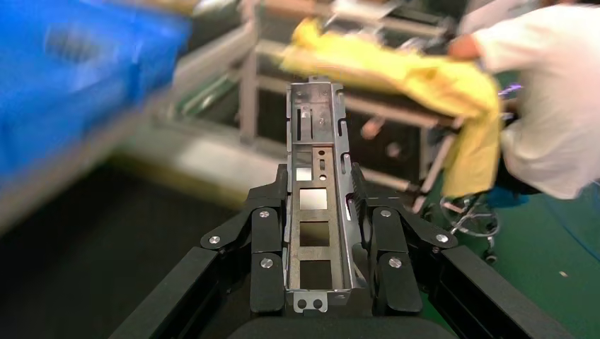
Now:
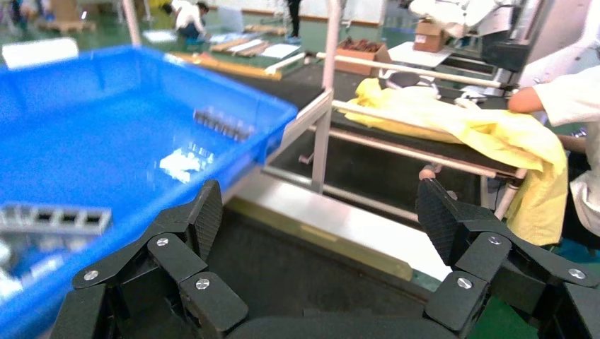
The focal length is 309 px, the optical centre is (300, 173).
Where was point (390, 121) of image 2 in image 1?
[327, 69]
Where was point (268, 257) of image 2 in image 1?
[178, 226]
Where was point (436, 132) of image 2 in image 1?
[375, 81]
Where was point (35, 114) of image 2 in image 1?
out of view
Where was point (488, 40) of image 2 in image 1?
out of view
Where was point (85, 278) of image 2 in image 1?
on the gripper
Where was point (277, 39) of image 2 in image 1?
out of view
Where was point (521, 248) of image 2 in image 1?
on the gripper
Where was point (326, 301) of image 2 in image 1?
hidden
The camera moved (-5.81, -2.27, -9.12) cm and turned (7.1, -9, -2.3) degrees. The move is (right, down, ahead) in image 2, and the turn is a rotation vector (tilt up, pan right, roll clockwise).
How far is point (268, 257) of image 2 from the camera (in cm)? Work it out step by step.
Match in image 1: (178, 226)
Lens distortion: small
Corrected for the turn = (178, 226) rotated by (-7.1, 9, 2.3) degrees = (226, 259)
Parallax in x = 226 − 268 = -42 px
Pixels from centre = 226 − 300 = -74 px
Depth = (focal length × move right − pixels from centre × move ahead) / parallax = (309 × (-5.81) − (-74) × (-9.12)) / (-42) = (-1795.29 − 674.88) / (-42) = -2470.17 / (-42) = 58.8 cm
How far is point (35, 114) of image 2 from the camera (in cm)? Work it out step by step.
Match in image 1: out of view, so can't triangulate
Depth by eye ≈ 45.8 cm
